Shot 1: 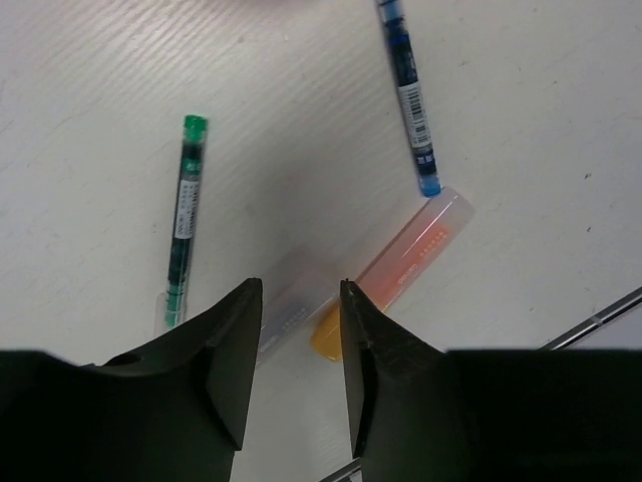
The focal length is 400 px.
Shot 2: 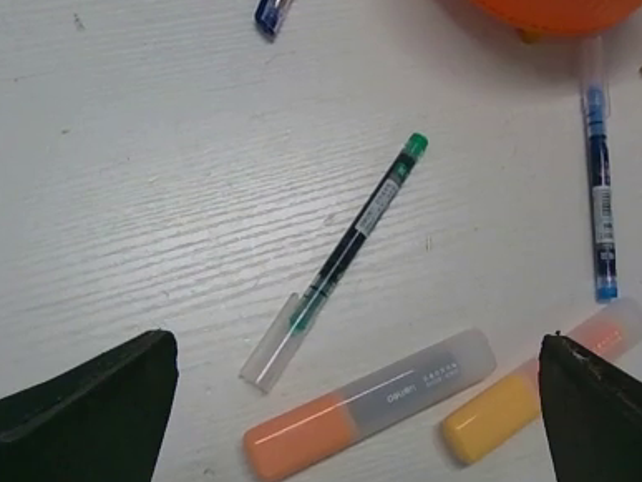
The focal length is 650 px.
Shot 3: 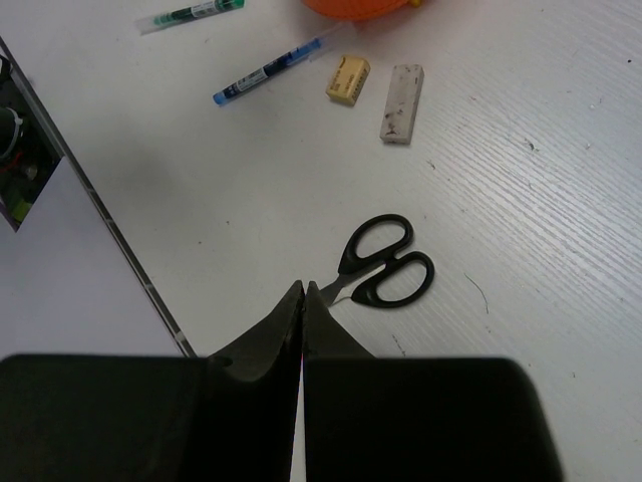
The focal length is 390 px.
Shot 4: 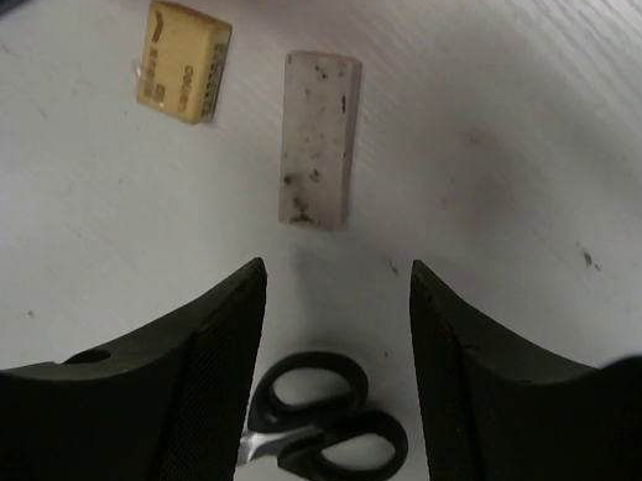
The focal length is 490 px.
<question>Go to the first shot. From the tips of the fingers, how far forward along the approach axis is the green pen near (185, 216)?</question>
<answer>In the gripper's forward direction, the gap from the tips to the green pen near (185, 216) measures 0.049 meters.</answer>
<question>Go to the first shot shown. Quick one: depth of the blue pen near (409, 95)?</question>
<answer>The z-distance from the camera to the blue pen near (409, 95) is 0.181 meters.</answer>
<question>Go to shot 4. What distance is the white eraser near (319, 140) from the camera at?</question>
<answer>Along the camera's viewing axis, the white eraser near (319, 140) is 0.147 meters out.</answer>
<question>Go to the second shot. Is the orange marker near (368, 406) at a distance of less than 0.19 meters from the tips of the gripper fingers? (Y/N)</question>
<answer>Y</answer>
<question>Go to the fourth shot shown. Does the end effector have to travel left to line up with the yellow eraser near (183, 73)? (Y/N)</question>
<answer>Y</answer>
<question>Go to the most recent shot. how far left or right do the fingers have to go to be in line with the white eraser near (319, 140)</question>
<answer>Taken left-right from the claw, the white eraser near (319, 140) is located 0.005 meters left.</answer>
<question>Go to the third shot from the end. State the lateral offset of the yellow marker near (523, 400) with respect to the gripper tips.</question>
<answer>The left/right displacement of the yellow marker near (523, 400) relative to the tool tip is 0.071 meters right.</answer>
